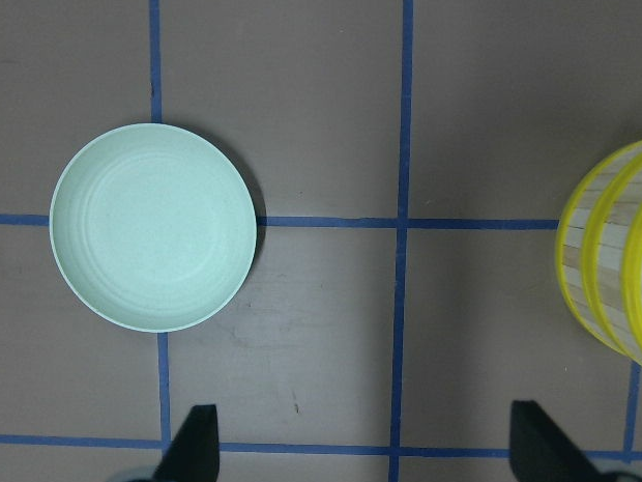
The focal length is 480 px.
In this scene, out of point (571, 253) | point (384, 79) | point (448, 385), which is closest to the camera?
point (571, 253)

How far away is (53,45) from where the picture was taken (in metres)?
0.465

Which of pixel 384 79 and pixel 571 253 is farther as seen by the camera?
pixel 384 79

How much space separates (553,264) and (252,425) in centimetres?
34.8

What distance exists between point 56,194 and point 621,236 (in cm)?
48.7

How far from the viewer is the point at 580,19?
1.453ft

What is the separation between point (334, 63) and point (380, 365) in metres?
0.302

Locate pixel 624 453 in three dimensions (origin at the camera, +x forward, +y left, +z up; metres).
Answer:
(0.490, -0.314, -0.220)

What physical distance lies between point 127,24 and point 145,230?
199mm

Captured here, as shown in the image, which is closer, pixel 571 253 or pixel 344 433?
pixel 571 253

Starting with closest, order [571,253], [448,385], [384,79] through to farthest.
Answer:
1. [571,253]
2. [384,79]
3. [448,385]

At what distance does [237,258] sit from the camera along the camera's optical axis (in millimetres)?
471

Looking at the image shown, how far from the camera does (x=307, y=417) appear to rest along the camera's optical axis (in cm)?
50.0

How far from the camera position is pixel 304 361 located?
49.3 cm

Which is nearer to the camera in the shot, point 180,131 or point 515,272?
point 180,131

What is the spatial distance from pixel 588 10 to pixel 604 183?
0.169m

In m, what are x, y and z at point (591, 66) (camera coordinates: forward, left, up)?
(0.447, -0.255, 0.164)

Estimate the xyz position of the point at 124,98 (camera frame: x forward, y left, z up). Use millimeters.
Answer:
(469, 191, 139)

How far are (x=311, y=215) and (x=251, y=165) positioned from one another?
77 millimetres

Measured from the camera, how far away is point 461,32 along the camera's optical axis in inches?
17.67

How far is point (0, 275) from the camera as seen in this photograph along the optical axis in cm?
49.4

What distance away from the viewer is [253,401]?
19.68 inches

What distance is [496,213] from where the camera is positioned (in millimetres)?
467
